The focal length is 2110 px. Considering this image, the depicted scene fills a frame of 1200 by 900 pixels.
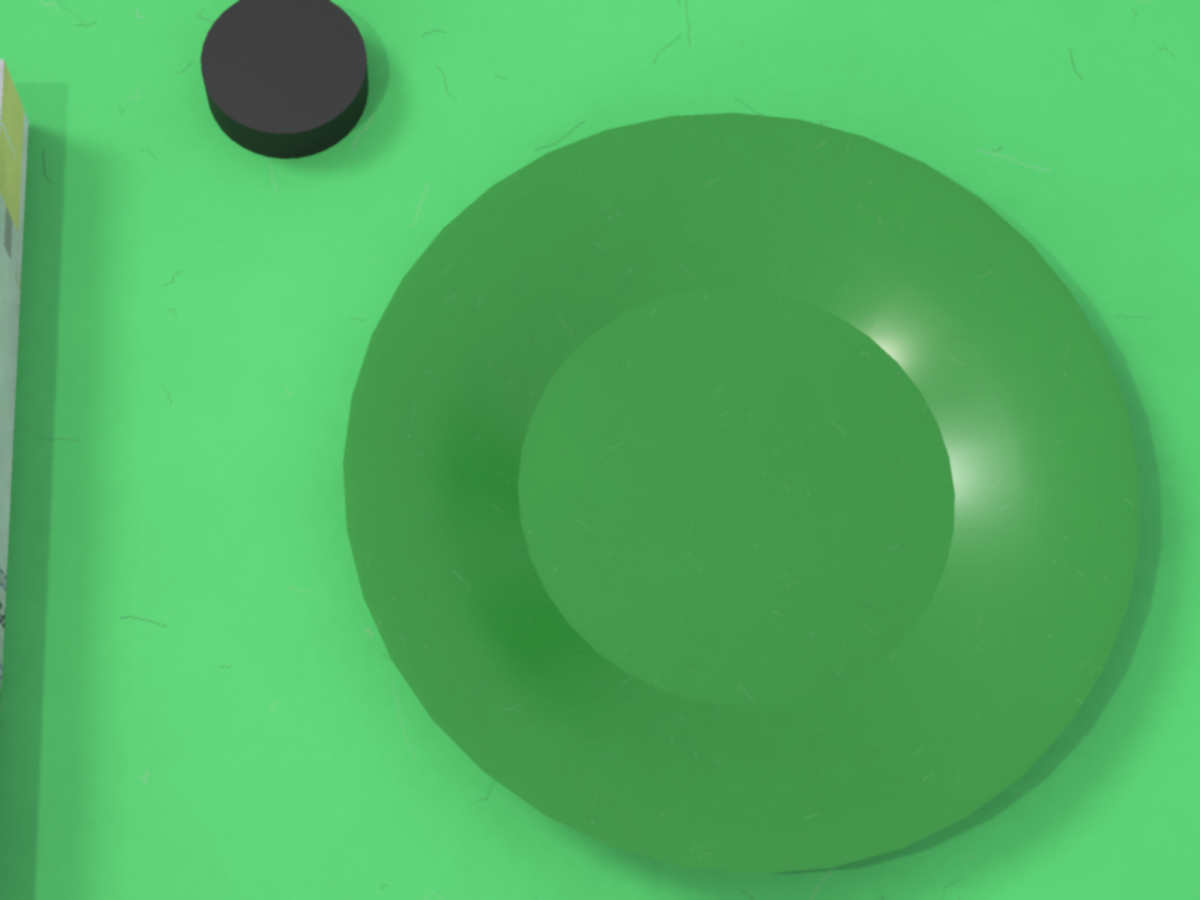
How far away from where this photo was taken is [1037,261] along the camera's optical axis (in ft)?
1.523

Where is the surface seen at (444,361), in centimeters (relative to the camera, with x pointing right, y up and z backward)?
(-3.3, 1.9, -45.2)

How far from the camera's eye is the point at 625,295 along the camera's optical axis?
468 millimetres

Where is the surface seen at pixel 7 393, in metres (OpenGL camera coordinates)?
(-0.126, 0.012, -0.448)

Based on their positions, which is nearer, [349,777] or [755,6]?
[349,777]

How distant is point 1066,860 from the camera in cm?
43.8

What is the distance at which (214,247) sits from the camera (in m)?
0.472

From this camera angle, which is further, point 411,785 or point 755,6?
point 755,6

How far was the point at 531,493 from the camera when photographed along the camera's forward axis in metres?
0.453

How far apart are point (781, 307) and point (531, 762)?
12.0cm

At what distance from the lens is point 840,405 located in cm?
46.5

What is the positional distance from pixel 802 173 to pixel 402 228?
91 millimetres

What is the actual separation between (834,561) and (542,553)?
0.063 m

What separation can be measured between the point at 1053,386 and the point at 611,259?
0.330 ft

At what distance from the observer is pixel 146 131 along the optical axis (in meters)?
0.480

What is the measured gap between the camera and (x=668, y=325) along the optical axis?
0.468 m

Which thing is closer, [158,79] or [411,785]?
[411,785]
